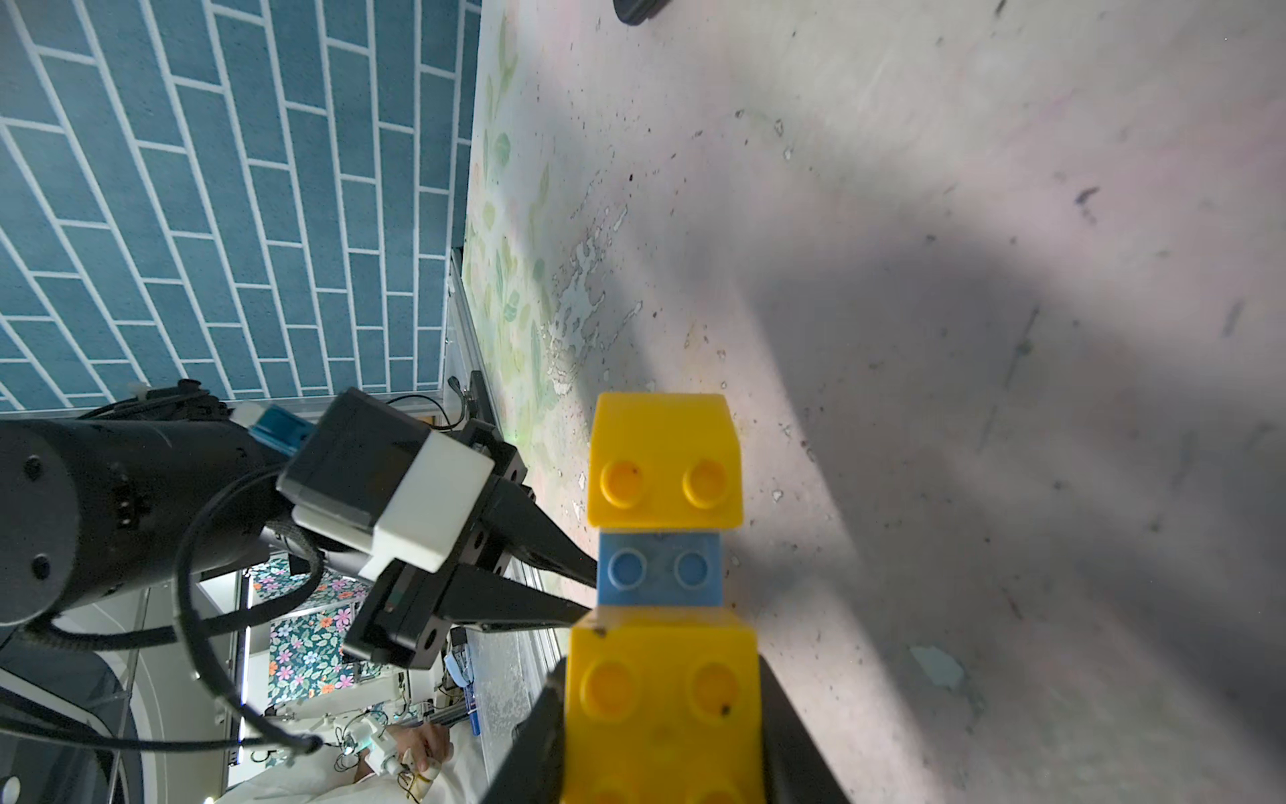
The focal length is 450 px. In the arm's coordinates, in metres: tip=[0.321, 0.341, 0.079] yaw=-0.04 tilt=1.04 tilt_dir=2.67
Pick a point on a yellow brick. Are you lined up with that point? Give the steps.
Yellow brick: pixel (660, 669)
Where the gripper would land if lowered straight down: (851, 592)
Gap right in the picture ≈ 0.018 m (measured in the arm's xy plane; from this camera angle, the point appears left of the landing spot)
Gap up in the picture ≈ 0.015 m (measured in the arm's xy plane; from this camera angle, the point appears below the landing spot)
Picture right, in the arm's axes = (cos(yaw), sin(yaw)) = (cos(-0.04), sin(-0.04)) = (0.999, -0.040)
Picture up, in the arm's axes = (-sin(yaw), cos(yaw)) = (0.040, 0.999)
Move = gap right × picture right + gap up × picture up = 0.018 × (0.999, -0.040) + 0.015 × (0.040, 0.999) = (0.019, 0.014) m
Goal = tip + move = (0.321, 0.341) + (0.019, 0.014) = (0.340, 0.355) m
Length of the move = √(0.019² + 0.014²) = 0.024 m
Lined up (within 0.02 m)? 0.024 ≥ 0.02, so no
